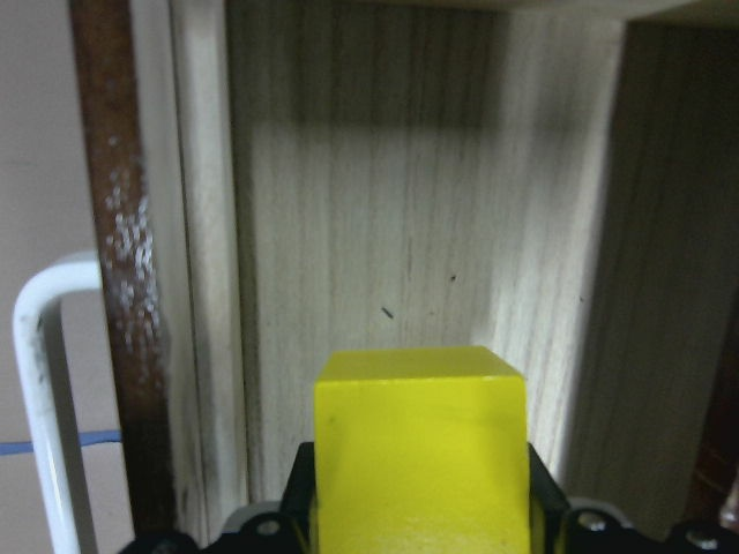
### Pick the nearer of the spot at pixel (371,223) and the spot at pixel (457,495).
spot at pixel (457,495)

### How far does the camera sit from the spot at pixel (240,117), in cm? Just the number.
15

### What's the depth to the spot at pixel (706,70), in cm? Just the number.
18

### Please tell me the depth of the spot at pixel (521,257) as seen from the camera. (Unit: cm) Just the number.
19

